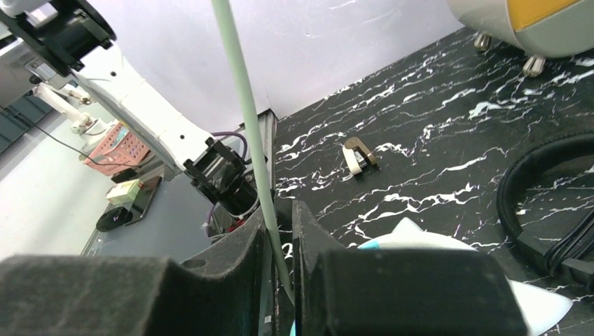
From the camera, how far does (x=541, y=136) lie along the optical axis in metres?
0.37

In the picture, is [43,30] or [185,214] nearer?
[43,30]

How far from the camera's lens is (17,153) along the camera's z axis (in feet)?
6.77

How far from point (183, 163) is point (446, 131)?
0.39 meters

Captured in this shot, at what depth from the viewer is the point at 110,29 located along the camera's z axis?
41.6 centimetres

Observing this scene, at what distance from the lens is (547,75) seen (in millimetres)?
428

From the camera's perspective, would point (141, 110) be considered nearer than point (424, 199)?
No

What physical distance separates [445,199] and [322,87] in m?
0.46

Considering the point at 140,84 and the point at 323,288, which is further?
the point at 140,84

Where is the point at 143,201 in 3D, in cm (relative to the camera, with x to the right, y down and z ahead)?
(-40.5, 7.9, 79.2)

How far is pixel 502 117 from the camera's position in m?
0.42

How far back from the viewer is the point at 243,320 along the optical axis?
0.07 metres

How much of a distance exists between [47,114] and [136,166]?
1991mm

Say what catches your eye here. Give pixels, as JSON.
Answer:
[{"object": "light cable", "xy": [244, 102]}]

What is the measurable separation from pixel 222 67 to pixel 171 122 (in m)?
0.32

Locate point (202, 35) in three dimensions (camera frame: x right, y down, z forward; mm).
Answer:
(-208, -297, 659)

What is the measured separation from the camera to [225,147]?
47.3cm

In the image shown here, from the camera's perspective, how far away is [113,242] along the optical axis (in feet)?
2.42
